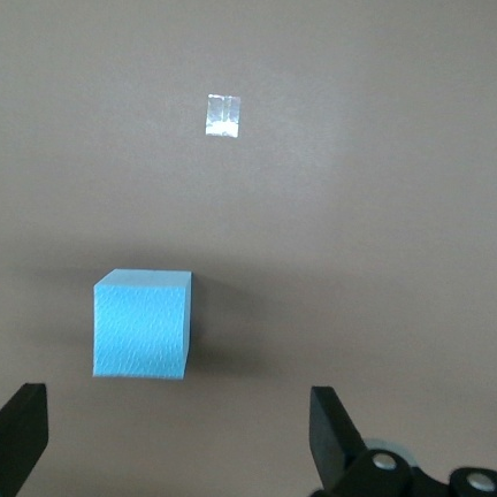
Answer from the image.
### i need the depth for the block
Maybe 28.3 cm.

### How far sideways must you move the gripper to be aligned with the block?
That's 3.2 cm left.

